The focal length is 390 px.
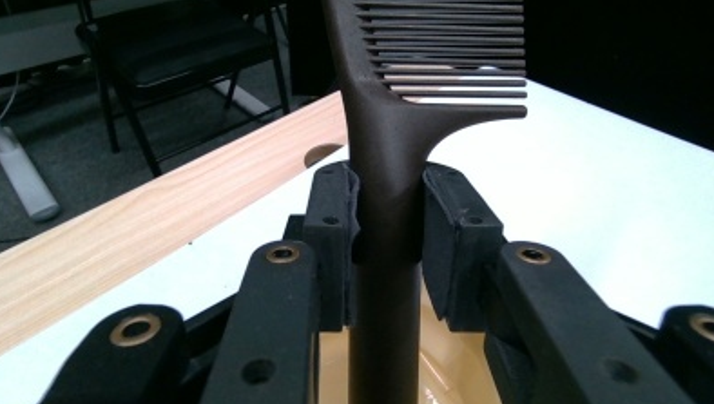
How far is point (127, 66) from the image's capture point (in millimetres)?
913

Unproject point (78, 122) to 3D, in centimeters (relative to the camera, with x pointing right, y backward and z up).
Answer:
(-106.3, -149.3, 30.5)

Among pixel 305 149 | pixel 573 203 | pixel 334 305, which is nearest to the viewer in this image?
pixel 334 305

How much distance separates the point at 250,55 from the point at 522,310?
1.106 meters

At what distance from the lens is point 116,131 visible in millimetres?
1467

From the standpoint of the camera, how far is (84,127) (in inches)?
57.90

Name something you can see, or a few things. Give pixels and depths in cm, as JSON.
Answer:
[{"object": "handle", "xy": [385, 278], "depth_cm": 10.3}]

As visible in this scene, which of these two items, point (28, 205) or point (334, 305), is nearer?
point (334, 305)

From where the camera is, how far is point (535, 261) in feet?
0.238

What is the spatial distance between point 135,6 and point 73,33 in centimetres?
22.7

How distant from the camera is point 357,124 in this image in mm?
102

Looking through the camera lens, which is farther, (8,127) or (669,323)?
(8,127)

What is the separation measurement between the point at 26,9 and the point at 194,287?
5.634ft

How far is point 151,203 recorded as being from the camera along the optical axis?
31.5 cm

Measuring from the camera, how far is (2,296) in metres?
0.252

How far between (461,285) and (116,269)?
266 millimetres

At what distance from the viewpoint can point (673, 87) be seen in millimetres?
740

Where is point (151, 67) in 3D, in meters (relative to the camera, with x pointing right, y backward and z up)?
(-0.485, -0.921, 0.317)
